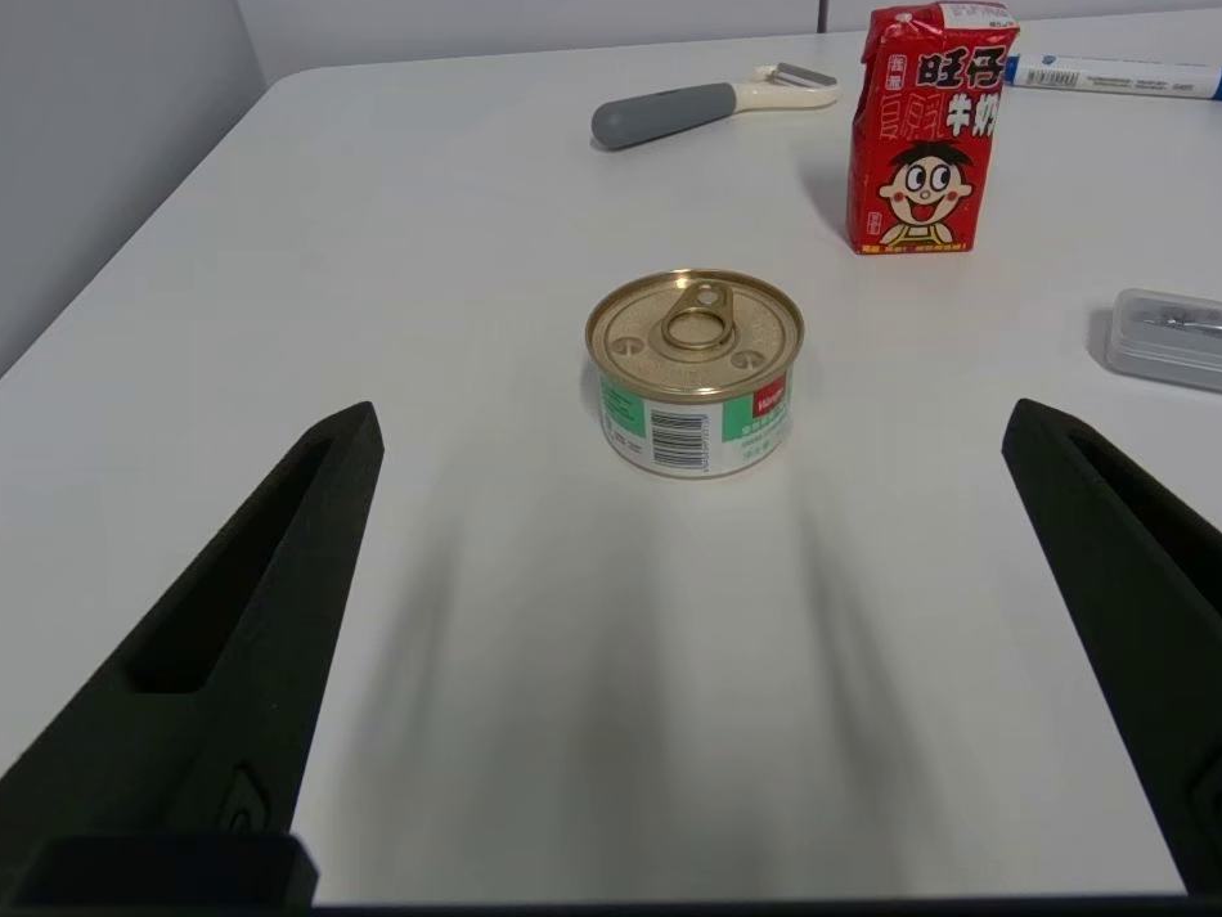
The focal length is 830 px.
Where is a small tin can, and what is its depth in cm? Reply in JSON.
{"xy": [695, 372], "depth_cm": 24.0}
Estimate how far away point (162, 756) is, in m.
0.072
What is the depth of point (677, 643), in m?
0.215
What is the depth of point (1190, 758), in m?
0.085
